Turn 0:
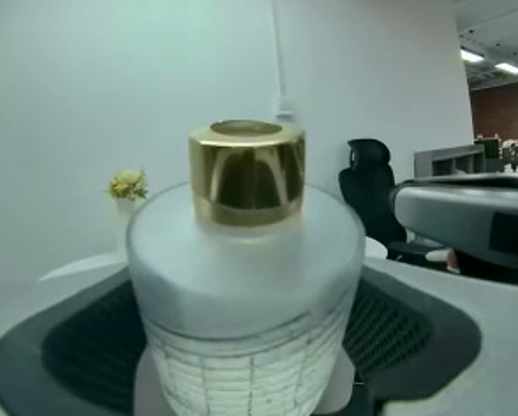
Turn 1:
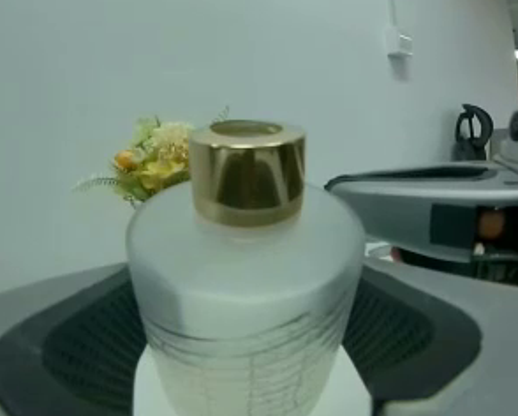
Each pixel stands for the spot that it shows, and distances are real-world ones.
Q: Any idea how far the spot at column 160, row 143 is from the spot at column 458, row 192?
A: 268 mm
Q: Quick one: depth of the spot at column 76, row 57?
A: 360 mm
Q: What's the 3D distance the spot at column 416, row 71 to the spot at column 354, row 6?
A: 351 mm
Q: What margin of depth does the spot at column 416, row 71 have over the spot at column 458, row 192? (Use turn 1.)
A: 675 mm
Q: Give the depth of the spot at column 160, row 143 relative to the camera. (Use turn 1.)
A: 275 mm
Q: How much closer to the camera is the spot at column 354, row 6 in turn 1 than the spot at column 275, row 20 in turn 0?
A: 550 mm
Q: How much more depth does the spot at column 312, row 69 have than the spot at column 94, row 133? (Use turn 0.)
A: 320 mm
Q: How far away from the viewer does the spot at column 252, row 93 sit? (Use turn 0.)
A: 1172 mm
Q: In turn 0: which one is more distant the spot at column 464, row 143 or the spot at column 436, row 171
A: the spot at column 464, row 143
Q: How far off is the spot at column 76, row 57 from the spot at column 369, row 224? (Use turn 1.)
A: 518 mm
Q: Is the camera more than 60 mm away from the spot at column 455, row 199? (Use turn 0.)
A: yes
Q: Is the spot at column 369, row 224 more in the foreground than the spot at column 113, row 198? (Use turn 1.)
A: yes
